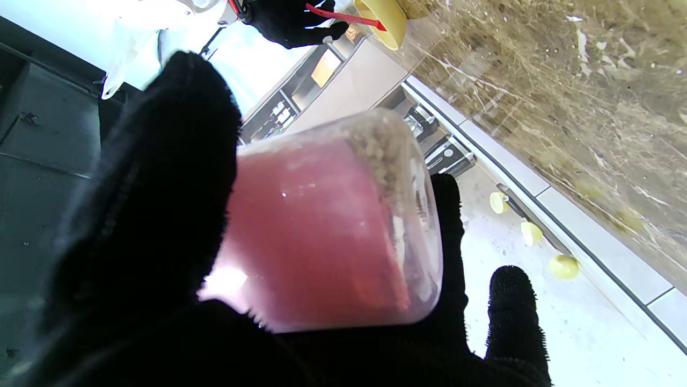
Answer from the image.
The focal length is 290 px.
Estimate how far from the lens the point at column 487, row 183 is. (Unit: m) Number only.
0.630
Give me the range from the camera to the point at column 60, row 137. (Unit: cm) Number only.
281.0
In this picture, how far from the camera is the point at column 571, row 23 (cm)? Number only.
18.6
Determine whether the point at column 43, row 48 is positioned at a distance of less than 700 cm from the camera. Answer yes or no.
yes
